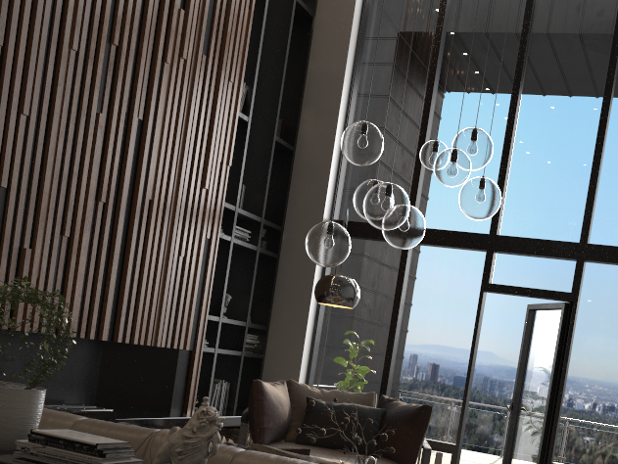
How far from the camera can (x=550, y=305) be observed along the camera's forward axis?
8.18 metres

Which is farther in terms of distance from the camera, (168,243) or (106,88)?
(168,243)

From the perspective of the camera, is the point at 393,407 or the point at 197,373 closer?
the point at 393,407

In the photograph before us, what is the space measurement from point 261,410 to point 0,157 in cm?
241

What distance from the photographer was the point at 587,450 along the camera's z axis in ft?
24.8

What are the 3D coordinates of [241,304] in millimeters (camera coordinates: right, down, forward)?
(-663, 717, 8491)

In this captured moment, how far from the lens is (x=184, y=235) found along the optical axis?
7090mm

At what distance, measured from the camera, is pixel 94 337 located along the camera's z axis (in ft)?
20.3

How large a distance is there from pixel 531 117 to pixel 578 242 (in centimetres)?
130

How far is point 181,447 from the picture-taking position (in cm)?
246

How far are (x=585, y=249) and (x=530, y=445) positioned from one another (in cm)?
196

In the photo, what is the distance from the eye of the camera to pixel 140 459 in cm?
284

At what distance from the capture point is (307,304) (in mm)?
8735

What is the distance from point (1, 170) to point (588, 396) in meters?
5.29

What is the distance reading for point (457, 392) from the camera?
8184 millimetres

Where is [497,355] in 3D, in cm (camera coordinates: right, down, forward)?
(567, 368, 2540)

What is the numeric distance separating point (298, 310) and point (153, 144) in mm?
2728

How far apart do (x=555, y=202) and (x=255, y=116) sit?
3.03 m

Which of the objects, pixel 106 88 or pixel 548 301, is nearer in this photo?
pixel 106 88

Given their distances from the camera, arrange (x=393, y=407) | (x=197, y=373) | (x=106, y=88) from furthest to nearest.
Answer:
(x=197, y=373) → (x=393, y=407) → (x=106, y=88)

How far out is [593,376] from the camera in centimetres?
769

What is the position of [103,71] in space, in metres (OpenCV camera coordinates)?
(-1.37, -1.04, 6.16)

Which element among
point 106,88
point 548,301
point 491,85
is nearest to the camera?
point 106,88
